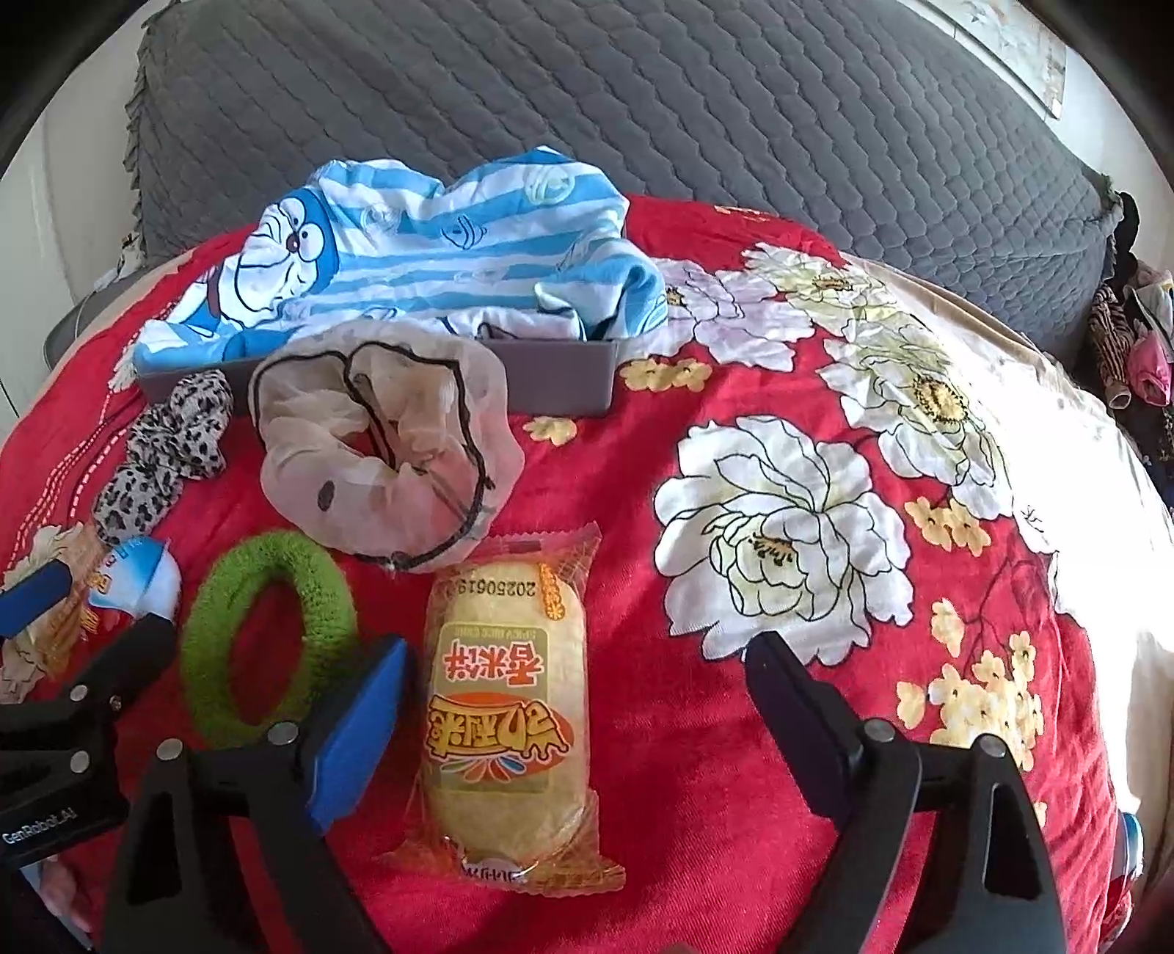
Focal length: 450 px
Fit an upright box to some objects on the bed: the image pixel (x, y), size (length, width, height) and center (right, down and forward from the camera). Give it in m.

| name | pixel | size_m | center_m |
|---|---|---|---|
| packaged rice cracker | [505, 799] | [0.098, 0.049, 0.022] | [-0.020, 0.053, 0.101] |

